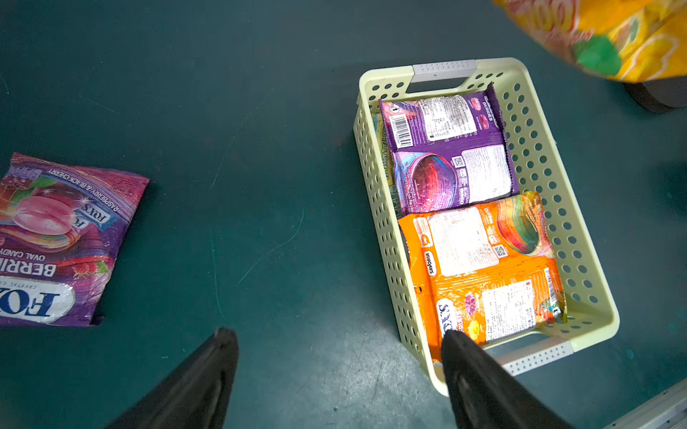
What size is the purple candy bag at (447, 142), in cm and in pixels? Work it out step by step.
Physical size: about 12.0 cm
Opposite edges: (438, 96), (461, 206)
Size in pixels = sqrt((461 - 438)^2 + (206 - 96)^2) = 112 px
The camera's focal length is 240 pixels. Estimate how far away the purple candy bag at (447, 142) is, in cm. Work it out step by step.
Depth = focal length * physical size / size in pixels = 240 * 12.0 / 112 = 25.7 cm
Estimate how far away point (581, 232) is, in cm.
25.2
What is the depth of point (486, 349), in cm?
24.7
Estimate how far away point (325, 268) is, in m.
0.286
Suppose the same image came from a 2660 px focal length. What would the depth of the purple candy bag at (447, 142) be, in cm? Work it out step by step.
Depth = focal length * physical size / size in pixels = 2660 * 12.0 / 112 = 285.0 cm
